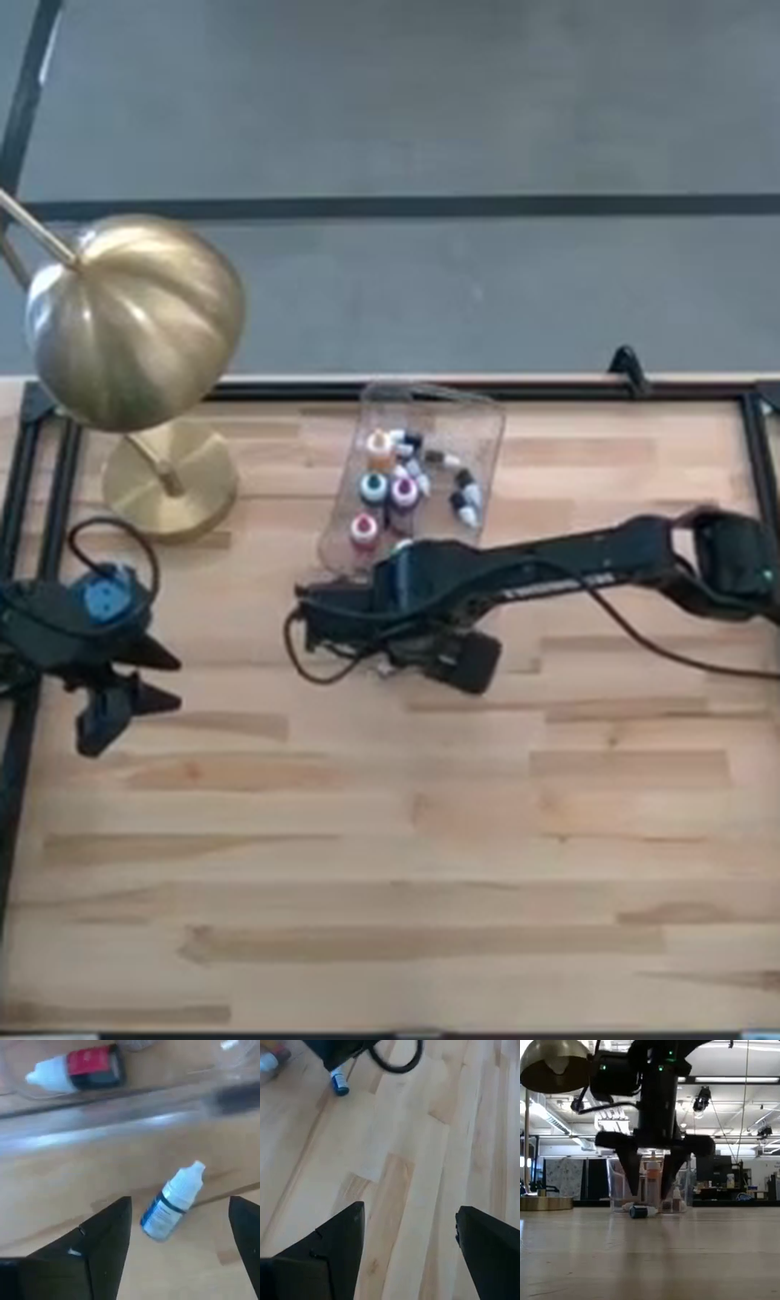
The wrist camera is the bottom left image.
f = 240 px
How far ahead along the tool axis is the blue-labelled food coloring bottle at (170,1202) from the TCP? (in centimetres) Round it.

About 2 centimetres.

